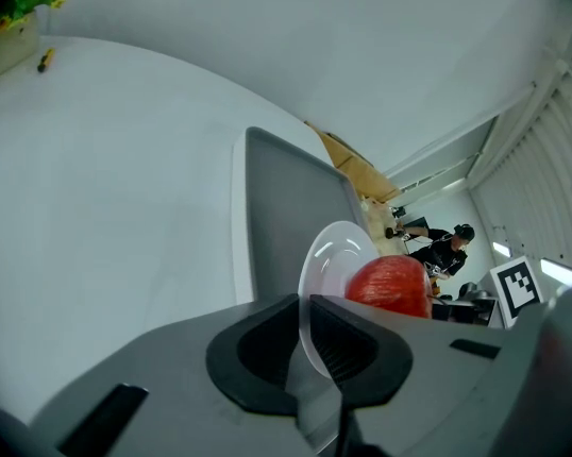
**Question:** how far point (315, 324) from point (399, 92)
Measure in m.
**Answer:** Best guess: 0.88 m.

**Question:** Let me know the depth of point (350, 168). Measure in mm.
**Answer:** 880 mm from the camera.

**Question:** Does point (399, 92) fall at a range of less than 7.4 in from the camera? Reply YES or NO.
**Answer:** NO

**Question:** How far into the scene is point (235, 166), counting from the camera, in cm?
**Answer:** I'd say 17 cm.

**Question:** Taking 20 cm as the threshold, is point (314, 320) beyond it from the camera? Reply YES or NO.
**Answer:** NO

